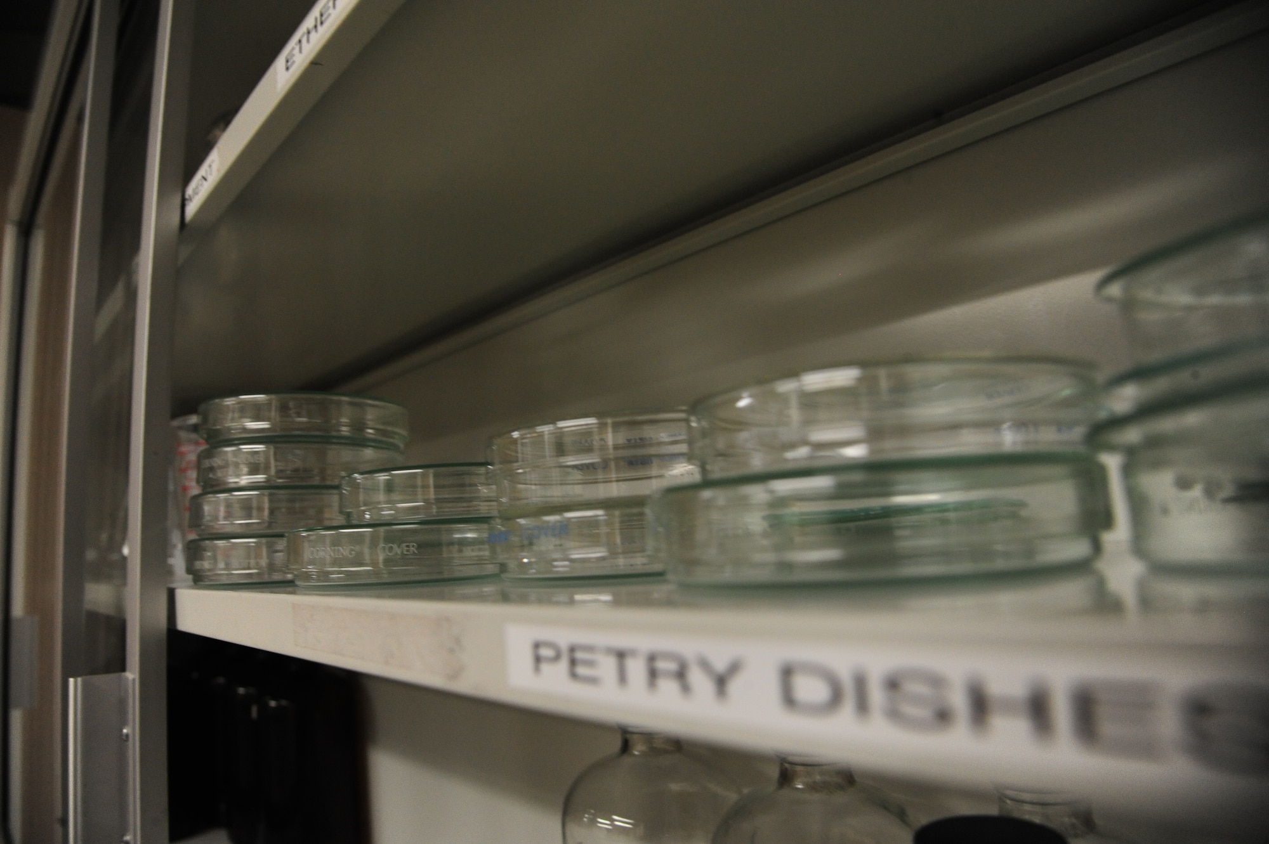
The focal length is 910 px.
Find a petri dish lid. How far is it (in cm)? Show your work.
Pixel: (896, 413)
Endpoints: (694, 432), (1098, 394)
Size in pixels = √((1098 − 694)² + (432 − 394)²) = 406 px
Real size ≈ 13.8 cm
Distance from the camera = focal length × real size ÷ size in pixels = 910 × 13.8 ÷ 406 = 30.9 cm
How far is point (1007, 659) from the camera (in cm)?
19.9
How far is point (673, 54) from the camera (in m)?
0.450
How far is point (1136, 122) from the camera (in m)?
0.430
